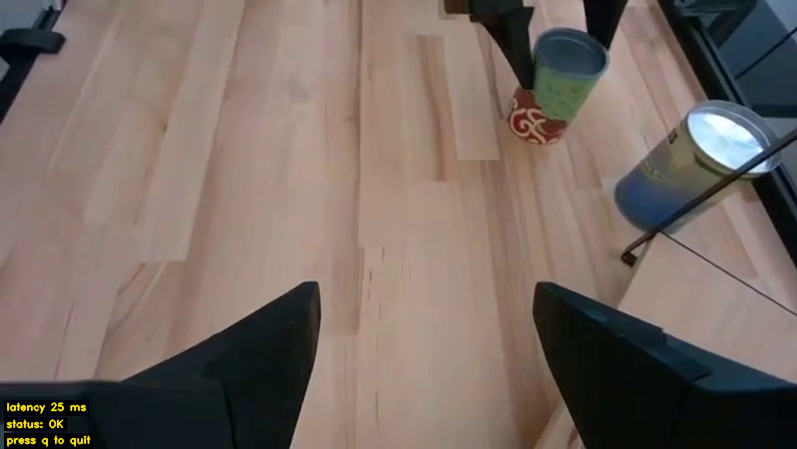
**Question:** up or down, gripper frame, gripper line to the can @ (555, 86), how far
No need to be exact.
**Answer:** Just 5 cm up.

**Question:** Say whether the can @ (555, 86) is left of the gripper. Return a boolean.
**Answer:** False

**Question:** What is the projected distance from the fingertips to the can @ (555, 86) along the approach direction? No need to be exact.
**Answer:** That'd be 27 cm.

